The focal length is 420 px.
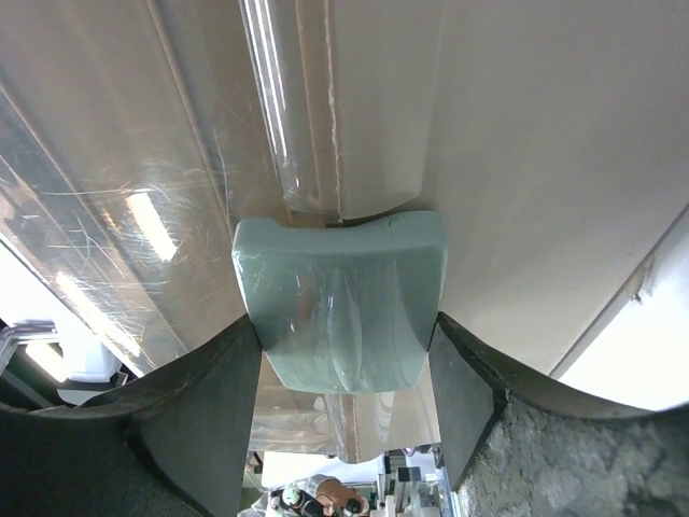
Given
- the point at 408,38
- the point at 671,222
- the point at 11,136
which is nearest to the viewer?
the point at 408,38

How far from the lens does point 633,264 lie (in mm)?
148

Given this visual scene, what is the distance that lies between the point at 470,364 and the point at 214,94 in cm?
8.4

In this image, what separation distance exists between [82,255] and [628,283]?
0.193m

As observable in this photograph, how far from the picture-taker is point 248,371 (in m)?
0.111

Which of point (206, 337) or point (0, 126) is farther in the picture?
point (206, 337)

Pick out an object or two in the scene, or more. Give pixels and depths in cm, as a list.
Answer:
- pale green latch (345,295): 11.8 cm

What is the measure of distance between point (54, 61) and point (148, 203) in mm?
40

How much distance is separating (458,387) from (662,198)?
0.088m

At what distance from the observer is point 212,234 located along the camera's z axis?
132mm

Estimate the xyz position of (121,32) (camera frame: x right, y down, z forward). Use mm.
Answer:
(-48, -49, 89)

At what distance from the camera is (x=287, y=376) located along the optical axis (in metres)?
0.149

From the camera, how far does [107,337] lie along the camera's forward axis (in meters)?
0.172

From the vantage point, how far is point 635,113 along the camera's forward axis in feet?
0.336

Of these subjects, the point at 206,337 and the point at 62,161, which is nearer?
the point at 62,161

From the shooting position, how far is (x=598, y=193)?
0.400 feet

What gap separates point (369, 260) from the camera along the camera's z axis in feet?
0.359

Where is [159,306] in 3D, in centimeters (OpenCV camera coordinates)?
(-7.1, 1.6, 15.9)
